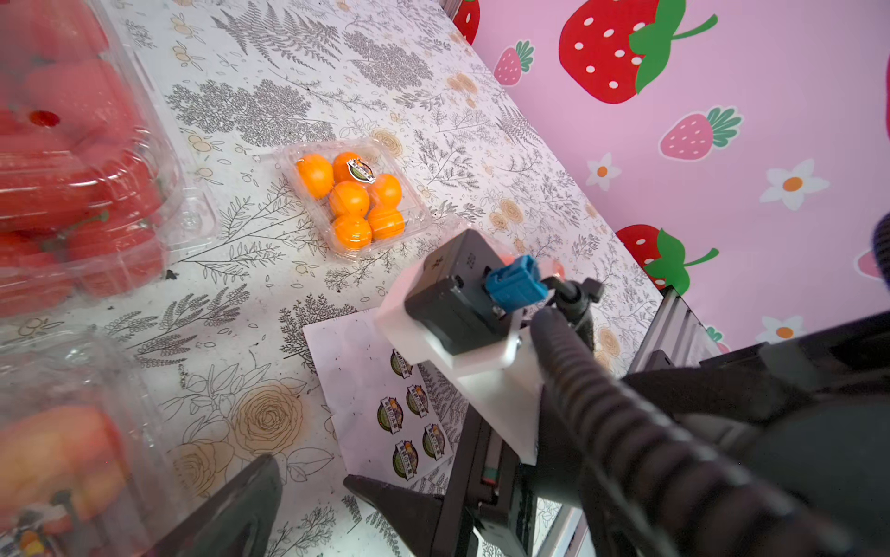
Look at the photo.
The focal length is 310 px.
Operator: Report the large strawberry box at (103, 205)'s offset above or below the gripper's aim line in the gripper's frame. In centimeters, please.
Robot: 5.5 cm up
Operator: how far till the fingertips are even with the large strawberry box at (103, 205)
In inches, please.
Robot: 3.4 in
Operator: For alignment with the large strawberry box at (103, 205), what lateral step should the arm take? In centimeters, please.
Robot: 15.6 cm left
